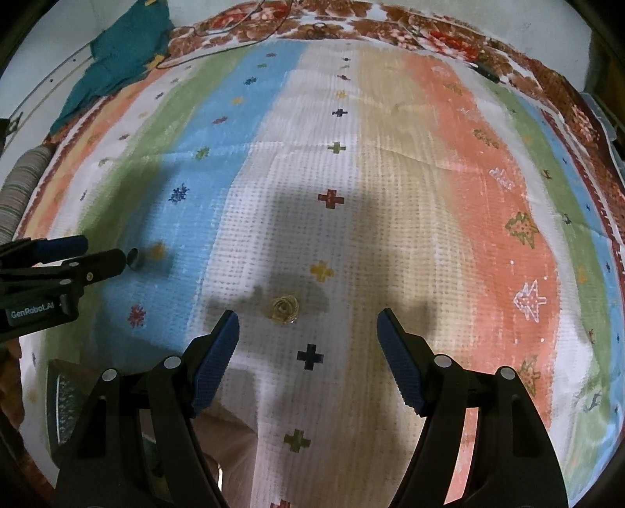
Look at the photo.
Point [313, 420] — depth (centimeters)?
12.0 centimeters

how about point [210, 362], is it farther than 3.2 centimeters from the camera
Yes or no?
yes

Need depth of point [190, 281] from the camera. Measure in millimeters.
163 millimeters

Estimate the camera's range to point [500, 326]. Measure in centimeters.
13.7 centimeters

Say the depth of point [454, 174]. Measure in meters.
0.191 meters

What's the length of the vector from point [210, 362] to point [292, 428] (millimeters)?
81 millimeters

